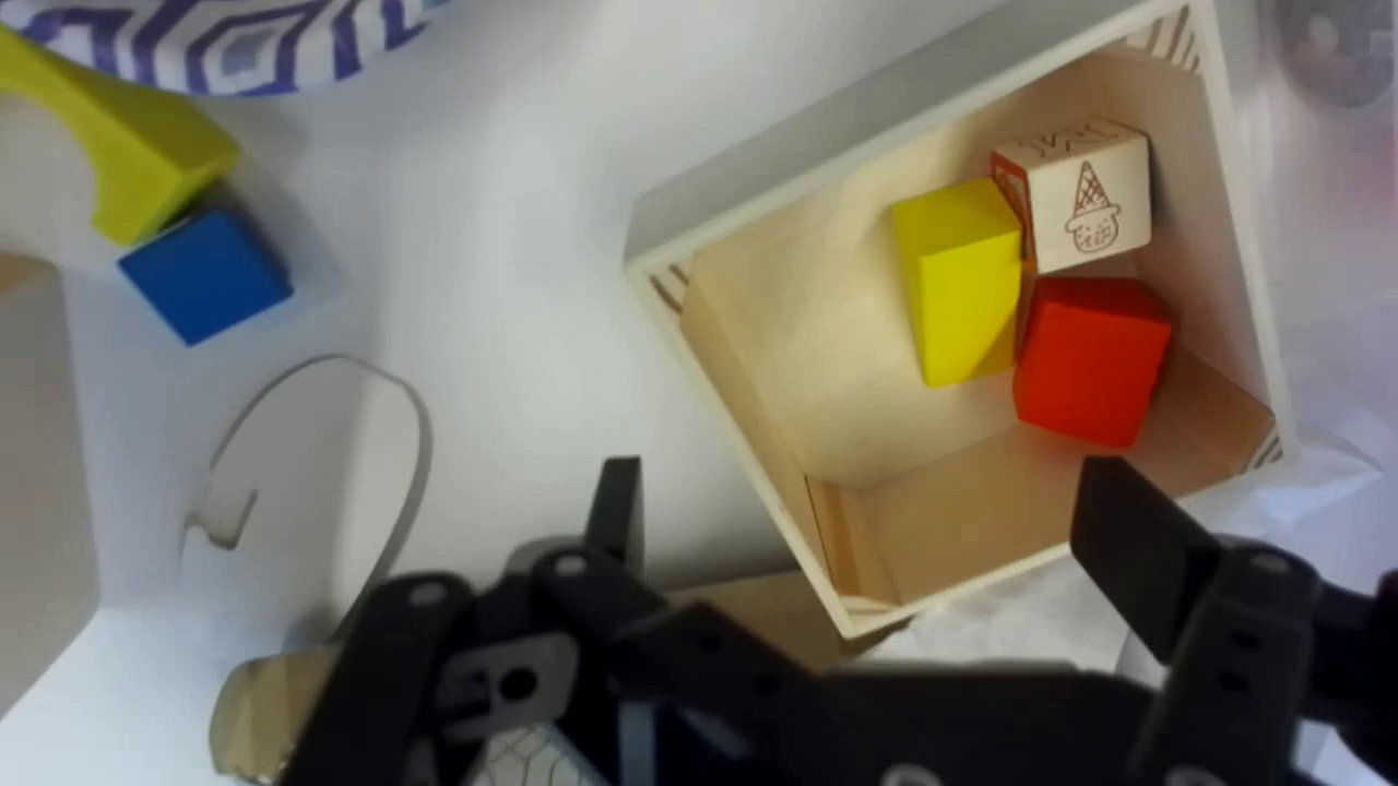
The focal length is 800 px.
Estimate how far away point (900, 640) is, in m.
0.243
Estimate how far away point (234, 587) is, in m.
0.293
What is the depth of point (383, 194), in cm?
23.2
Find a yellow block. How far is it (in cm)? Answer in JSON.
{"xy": [968, 290], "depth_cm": 23.0}
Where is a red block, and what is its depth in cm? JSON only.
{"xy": [1093, 359], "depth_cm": 22.7}
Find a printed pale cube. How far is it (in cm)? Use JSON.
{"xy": [1090, 202], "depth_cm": 20.7}
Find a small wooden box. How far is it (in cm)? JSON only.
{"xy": [853, 129], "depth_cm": 18.4}
